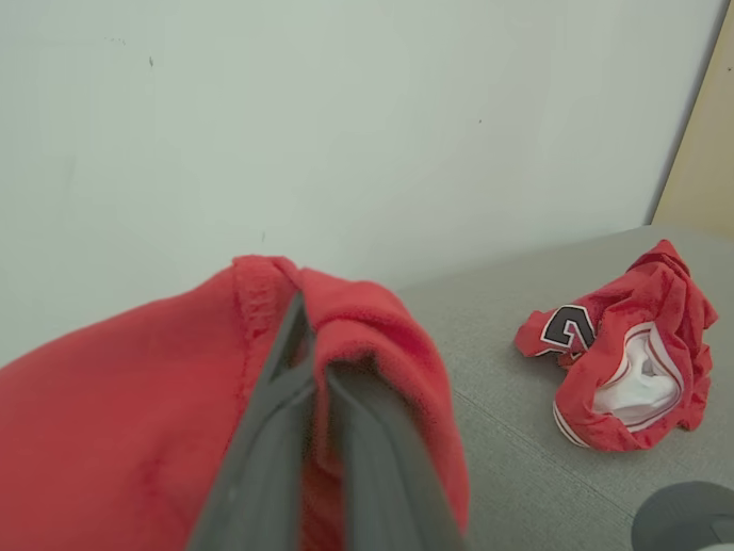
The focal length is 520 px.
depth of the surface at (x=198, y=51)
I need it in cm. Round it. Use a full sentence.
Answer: The surface at (x=198, y=51) sits 53 centimeters from the camera.
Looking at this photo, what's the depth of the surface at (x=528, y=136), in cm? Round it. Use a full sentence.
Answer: Measured from the camera, the surface at (x=528, y=136) is 97 centimeters away.
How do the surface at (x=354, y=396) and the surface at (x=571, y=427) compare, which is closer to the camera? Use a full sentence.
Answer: Comparing the surface at (x=354, y=396) and the surface at (x=571, y=427), the smaller distance from the camera belongs to the surface at (x=354, y=396).
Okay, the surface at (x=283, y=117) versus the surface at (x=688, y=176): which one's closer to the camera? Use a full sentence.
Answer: In the comparison between the surface at (x=283, y=117) and the surface at (x=688, y=176), the closer to the camera is the surface at (x=283, y=117).
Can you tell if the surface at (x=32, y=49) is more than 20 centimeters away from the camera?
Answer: Yep
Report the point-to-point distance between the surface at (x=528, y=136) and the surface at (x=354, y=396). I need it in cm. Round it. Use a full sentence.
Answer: A string stretched from the surface at (x=528, y=136) to the surface at (x=354, y=396) would measure 97 centimeters.
